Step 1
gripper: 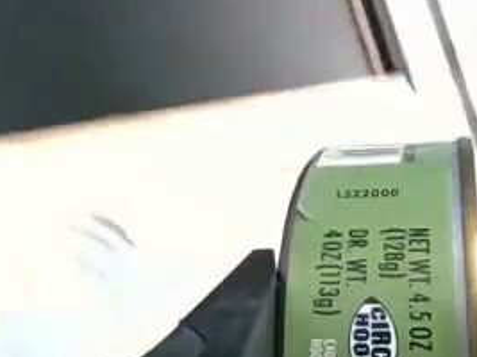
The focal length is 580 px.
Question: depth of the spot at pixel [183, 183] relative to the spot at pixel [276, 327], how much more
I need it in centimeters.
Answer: 28.4 centimetres

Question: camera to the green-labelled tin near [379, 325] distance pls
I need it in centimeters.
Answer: 8.1 centimetres

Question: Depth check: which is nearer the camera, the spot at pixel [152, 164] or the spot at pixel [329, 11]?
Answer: the spot at pixel [152, 164]

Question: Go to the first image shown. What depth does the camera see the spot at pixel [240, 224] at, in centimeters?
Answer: 38.1 centimetres

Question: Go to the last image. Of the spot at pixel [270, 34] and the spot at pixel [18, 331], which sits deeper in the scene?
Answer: the spot at pixel [270, 34]

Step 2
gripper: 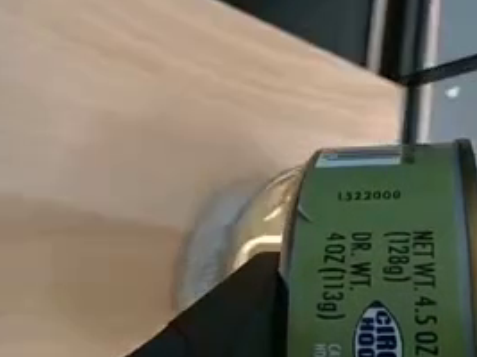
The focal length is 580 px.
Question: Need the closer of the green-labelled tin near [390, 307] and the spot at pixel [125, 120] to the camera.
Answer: the green-labelled tin near [390, 307]

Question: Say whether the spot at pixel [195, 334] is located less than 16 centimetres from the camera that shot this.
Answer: yes

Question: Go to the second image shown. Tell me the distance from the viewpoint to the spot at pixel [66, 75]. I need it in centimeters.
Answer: 18.5 centimetres

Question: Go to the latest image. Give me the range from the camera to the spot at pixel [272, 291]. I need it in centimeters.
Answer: 8.8 centimetres

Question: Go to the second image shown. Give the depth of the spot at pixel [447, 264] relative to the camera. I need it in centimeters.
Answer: 8.0 centimetres

